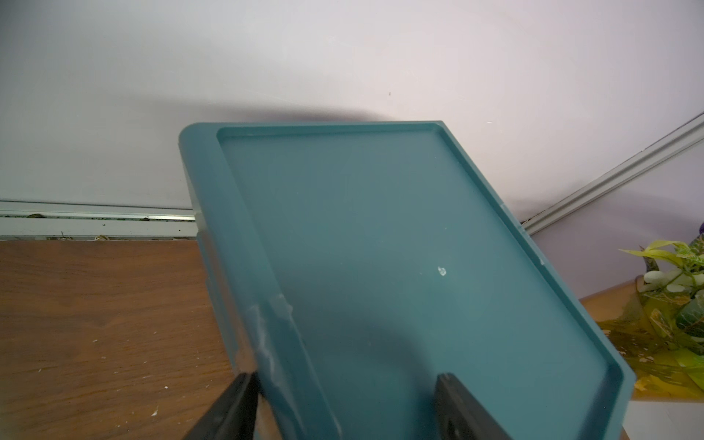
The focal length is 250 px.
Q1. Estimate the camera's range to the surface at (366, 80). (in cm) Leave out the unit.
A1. 23.8

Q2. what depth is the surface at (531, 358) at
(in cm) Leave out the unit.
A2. 12.9

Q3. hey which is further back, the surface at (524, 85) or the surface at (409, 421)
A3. surface at (524, 85)

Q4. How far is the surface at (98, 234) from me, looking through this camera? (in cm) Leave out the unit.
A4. 26.8

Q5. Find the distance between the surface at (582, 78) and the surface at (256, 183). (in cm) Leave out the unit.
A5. 40.3

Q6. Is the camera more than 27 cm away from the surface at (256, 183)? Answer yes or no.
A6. no

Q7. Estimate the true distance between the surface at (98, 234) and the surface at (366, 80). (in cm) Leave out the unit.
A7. 32.3

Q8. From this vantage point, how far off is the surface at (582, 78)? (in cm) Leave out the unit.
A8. 29.9

